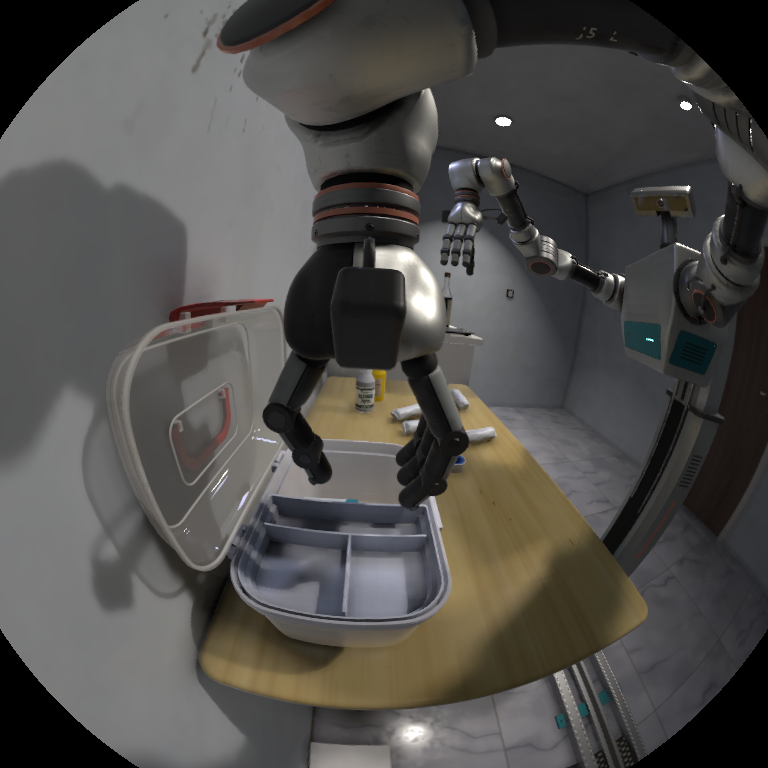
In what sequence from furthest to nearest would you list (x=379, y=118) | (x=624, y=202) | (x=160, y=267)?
(x=624, y=202)
(x=160, y=267)
(x=379, y=118)

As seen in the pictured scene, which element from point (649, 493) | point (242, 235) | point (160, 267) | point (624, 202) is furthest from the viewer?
point (624, 202)

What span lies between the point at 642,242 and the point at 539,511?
292.3 cm

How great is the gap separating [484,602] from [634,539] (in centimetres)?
73.1

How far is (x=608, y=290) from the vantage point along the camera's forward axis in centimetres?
61.3

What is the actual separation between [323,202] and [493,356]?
287.1 centimetres

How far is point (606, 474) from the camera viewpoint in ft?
5.230

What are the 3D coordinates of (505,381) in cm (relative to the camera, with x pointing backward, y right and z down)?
(-281.2, 133.2, -2.7)

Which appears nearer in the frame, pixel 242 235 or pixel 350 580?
pixel 350 580

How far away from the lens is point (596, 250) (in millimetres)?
2184

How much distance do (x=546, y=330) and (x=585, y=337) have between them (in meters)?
0.532

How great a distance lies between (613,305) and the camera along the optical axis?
2.084 ft

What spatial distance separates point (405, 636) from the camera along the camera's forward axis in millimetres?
142

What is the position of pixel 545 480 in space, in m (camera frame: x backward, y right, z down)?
(-0.380, 0.267, 0.159)

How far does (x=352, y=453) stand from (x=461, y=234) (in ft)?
1.544

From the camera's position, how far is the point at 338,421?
1.809 feet

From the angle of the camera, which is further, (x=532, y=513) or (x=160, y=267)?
(x=532, y=513)

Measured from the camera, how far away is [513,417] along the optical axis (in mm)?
2633

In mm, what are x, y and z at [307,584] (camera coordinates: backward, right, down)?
(-153, -54, 142)

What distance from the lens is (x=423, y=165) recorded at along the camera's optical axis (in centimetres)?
10.9

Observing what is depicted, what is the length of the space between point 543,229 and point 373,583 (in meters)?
3.285

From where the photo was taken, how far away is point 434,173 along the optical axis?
6.941 feet

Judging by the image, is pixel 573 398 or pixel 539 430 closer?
pixel 539 430
